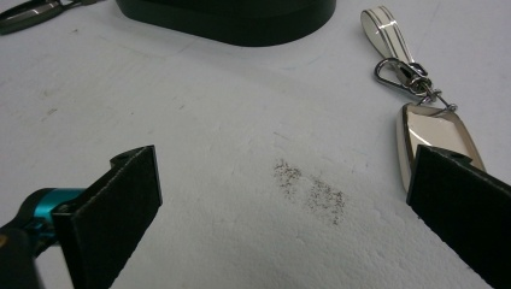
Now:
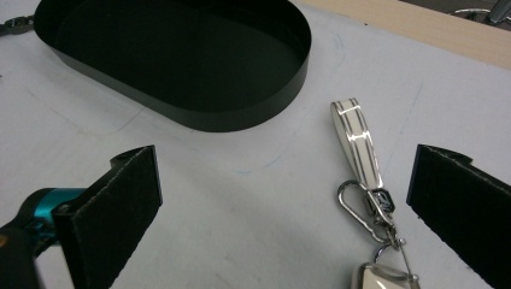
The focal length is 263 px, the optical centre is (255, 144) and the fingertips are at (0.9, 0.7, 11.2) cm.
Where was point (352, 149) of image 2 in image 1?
[383, 35]
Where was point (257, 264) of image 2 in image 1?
[309, 123]
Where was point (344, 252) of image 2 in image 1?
[386, 110]
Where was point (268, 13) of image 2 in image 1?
out of view
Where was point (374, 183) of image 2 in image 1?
[406, 60]
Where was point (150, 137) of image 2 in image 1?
[205, 54]
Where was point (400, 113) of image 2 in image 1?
[422, 22]
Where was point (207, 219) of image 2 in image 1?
[262, 99]
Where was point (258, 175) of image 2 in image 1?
[303, 69]
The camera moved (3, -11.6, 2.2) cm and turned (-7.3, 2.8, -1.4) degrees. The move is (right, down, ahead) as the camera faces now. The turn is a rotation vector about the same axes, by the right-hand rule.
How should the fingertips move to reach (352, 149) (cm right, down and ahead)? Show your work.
Match in image 1: (383, 35)
Lens distortion: small
With the camera's turn undone = (383, 35) rotated by (7.3, -2.8, 1.4) degrees = (378, 0)
Shift in y = 0 − 149 = -149 px
Pixels from centre = 0 − 144 = -144 px
Depth = (focal length × move down − pixels from centre × move ahead) ÷ shift = (263 × (-11.6) − (-144) × 2.2) ÷ (-149) = (-3050.8 − (-316.8)) ÷ (-149) = -2734 ÷ (-149) = 18.3 cm
Right of the camera = (x − centre x) × depth ÷ focal length = (352 − 255) × 18.3 ÷ 263 = 6.7 cm
Down from the camera = (y − centre y) × depth ÷ focal length = (149 − 144) × 18.3 ÷ 263 = 0.3 cm
Offset = (right, down, depth) − fingertips = (6.7, 0.3, 18.3) − (0.9, 0.7, 11.2) = (5.8, -0.4, 7.1) cm
Between the fingers? no
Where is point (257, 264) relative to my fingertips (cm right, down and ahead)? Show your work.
Match in image 1: (309, 123)
Lens distortion: small
With the camera's turn undone = (309, 123) rotated by (7.3, -2.8, 1.4) degrees = (297, 90)
Shift in y = 90 − 264 = -174 px
Pixels from centre = 90 − 144 = -54 px
Depth = (focal length × move down − pixels from centre × move ahead) ÷ shift = (263 × (-11.6) − (-54) × 2.2) ÷ (-174) = (-3050.8 − (-118.8)) ÷ (-174) = -2932 ÷ (-174) = 16.9 cm
Right of the camera = (x − centre x) × depth ÷ focal length = (257 − 255) × 16.9 ÷ 263 = 0.1 cm
Down from the camera = (y − centre y) × depth ÷ focal length = (264 − 144) × 16.9 ÷ 263 = 7.7 cm
Offset = (right, down, depth) − fingertips = (0.1, 7.7, 16.9) − (0.9, 0.7, 11.2) = (-0.8, 7.0, 5.7) cm
Between the fingers? no
